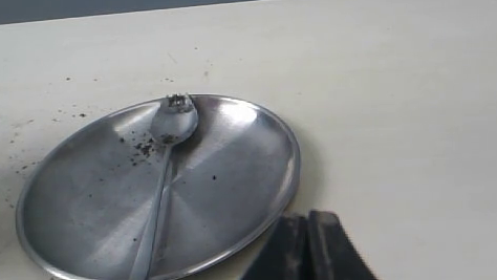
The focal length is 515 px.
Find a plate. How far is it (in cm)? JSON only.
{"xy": [238, 164], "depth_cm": 41.0}
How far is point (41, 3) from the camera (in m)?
0.837
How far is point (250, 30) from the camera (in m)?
0.614
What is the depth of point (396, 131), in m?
0.437
